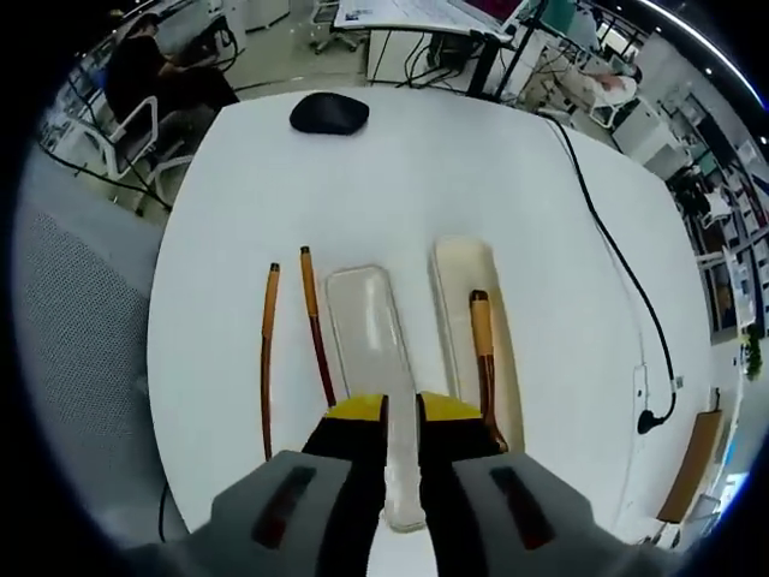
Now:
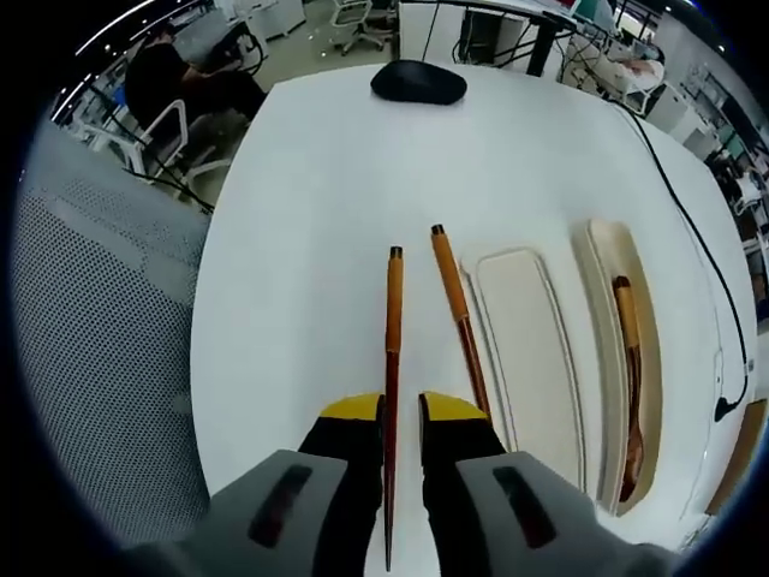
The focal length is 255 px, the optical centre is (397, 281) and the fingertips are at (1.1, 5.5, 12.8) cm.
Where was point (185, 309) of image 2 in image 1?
[143, 299]
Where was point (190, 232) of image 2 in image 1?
[147, 238]
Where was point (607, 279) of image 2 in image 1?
[447, 293]
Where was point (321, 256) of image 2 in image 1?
[231, 267]
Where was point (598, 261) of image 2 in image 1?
[438, 277]
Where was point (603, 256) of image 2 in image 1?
[449, 272]
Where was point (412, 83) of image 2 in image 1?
[320, 117]
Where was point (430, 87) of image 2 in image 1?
[335, 119]
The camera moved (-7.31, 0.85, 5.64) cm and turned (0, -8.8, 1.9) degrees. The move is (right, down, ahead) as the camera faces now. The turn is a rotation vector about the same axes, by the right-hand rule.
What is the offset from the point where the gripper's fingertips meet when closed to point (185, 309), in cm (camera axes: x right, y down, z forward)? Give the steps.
Same point in image 1: (143, 299)
Lens distortion: too large to triangulate
Estimated depth ~ 16.1 cm
Right of the camera ~ -18.1 cm
Down from the camera ~ 2.4 cm
From the fingertips = (right, down, depth) - fingertips = (-18.1, 2.4, 16.1) - (1.1, 5.5, 12.8) = (-19.2, -3.1, 3.3) cm
If I closed now, would that point be between the fingertips? no
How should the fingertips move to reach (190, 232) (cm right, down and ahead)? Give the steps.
Same point in image 1: (147, 238)
Lens distortion: too large to triangulate
Estimated depth ~ 16.7 cm
Right of the camera ~ -18.3 cm
Down from the camera ~ -4.3 cm
From the fingertips = (right, down, depth) - fingertips = (-18.3, -4.3, 16.7) - (1.1, 5.5, 12.8) = (-19.4, -9.8, 3.9) cm
If I closed now, would that point be between the fingertips? no
